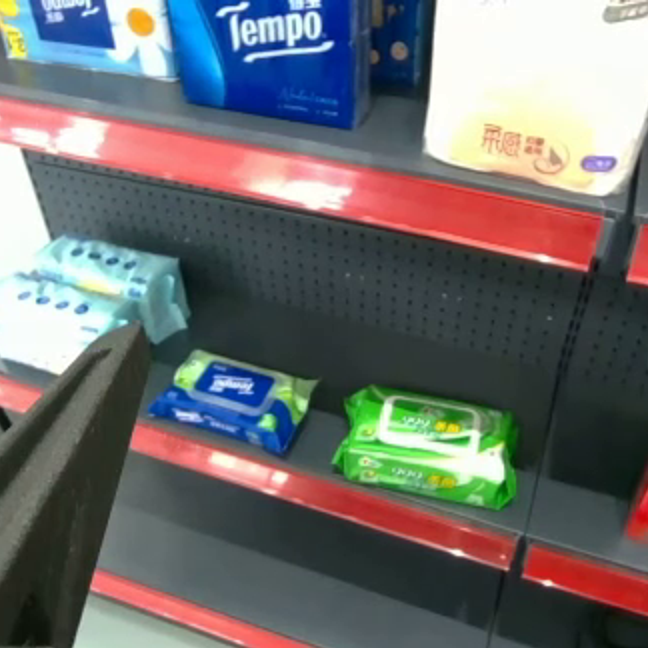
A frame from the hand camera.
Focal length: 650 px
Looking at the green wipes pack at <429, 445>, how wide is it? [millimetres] 108 millimetres.
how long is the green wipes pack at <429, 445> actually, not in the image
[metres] 0.177 metres.
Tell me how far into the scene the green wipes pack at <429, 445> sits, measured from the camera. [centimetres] 69.4 centimetres.
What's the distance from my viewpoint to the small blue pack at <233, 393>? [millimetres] 766 millimetres.
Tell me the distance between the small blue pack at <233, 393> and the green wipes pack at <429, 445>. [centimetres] 23.9 centimetres.
